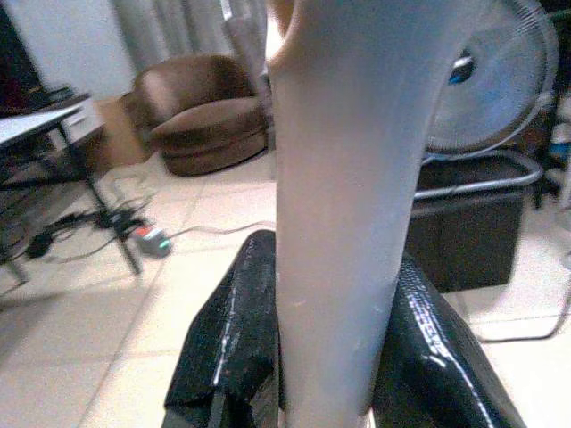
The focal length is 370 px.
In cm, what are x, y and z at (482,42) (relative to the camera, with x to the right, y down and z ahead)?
(46.4, -41.7, 86.5)

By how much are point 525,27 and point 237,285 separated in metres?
1.066

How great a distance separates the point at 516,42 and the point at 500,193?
36.1 cm

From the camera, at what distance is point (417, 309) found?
0.064m

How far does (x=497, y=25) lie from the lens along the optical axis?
0.856m

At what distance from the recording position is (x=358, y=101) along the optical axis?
0.052 meters

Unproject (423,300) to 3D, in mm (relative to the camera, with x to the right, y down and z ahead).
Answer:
(25, 15, 66)

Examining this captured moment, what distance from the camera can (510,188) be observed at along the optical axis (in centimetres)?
92.2

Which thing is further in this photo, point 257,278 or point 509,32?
point 509,32

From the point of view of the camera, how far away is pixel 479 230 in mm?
932

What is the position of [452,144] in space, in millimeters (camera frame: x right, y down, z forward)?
(418, -182, 923)

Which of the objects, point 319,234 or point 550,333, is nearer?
point 319,234

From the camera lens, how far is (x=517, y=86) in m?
0.867

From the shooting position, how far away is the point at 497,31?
2.814 feet

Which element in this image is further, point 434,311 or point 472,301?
point 472,301

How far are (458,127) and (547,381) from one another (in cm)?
61.2

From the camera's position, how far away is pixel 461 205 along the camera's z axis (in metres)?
0.906

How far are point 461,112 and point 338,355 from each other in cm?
97.8

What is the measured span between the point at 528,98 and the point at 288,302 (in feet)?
3.391

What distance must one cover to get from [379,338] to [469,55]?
993 mm

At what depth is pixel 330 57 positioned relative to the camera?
0.165 ft
